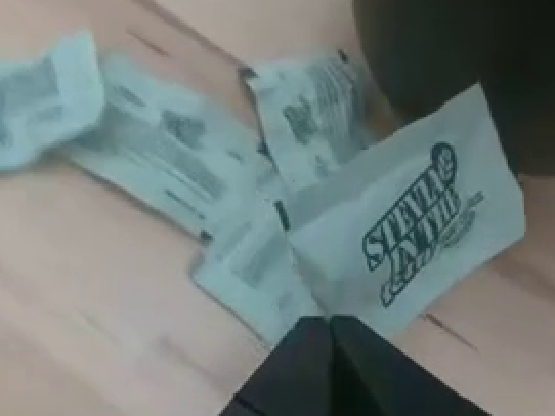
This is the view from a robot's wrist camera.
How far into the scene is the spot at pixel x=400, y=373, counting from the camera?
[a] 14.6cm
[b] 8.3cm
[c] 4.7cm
[b] 8.3cm
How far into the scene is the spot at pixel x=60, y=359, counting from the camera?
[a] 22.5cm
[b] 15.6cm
[b] 15.6cm
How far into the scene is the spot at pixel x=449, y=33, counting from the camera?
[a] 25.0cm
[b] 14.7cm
[b] 14.7cm
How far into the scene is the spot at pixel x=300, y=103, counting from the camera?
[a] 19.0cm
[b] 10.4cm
[a] 19.0cm
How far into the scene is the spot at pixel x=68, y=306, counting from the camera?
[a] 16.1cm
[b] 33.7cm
[a] 16.1cm
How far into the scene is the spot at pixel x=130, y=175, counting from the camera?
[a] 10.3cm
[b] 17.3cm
[b] 17.3cm
